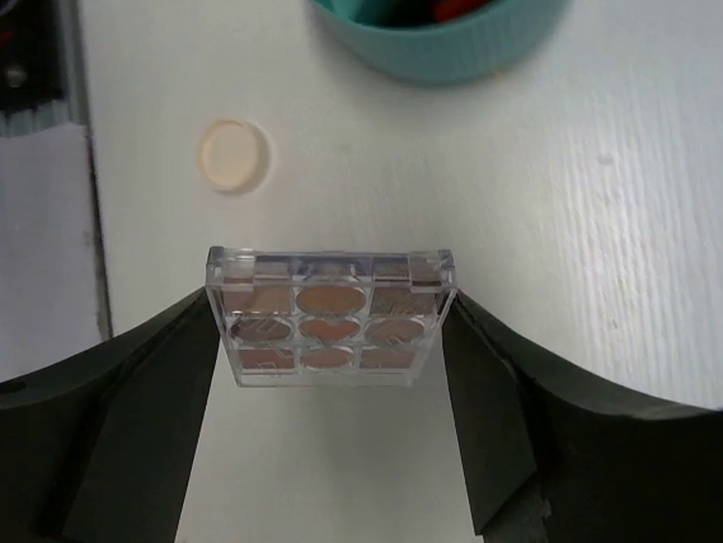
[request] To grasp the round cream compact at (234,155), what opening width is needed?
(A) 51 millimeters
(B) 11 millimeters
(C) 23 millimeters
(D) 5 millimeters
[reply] (A)
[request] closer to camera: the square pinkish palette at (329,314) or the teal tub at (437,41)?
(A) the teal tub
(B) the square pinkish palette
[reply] (B)
